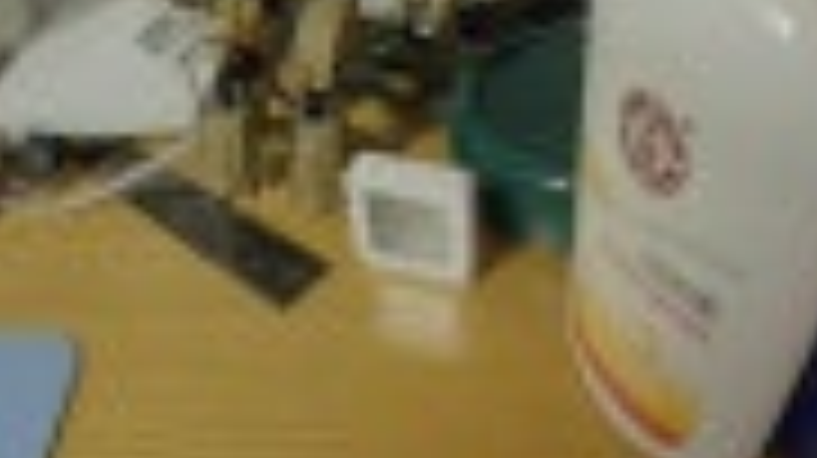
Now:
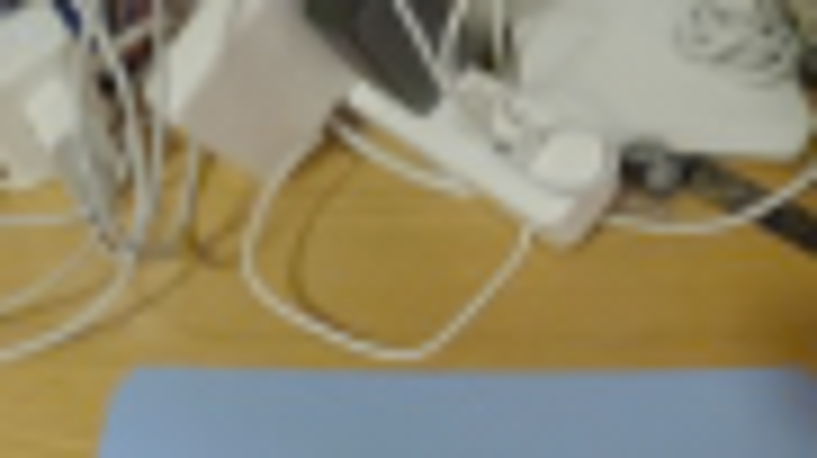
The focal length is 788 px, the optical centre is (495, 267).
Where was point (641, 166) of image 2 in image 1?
[18, 152]
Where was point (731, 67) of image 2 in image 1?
[176, 48]
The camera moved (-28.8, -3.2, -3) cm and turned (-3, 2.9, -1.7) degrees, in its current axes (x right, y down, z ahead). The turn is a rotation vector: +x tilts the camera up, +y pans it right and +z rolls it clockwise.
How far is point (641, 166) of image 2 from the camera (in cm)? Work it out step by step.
In image 1: (18, 152)
Lens distortion: too large to triangulate
Estimated depth: about 32.2 cm
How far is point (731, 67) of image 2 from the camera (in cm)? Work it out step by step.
In image 1: (176, 48)
Lens distortion: too large to triangulate
Estimated depth: about 37.0 cm
